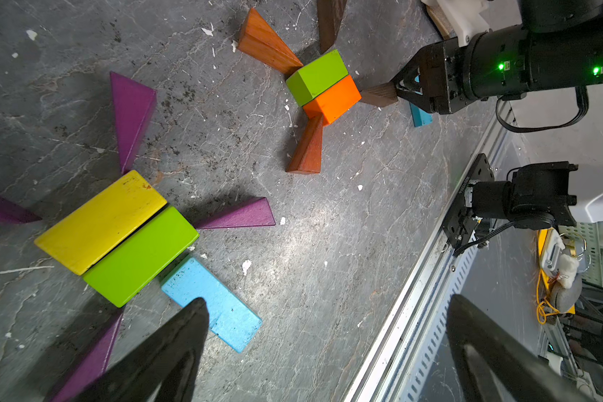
[INFO] axial distance tip to the yellow brick at (99, 221): 59 mm
[INFO] the yellow brick at (99, 221) left or right of hand: Left
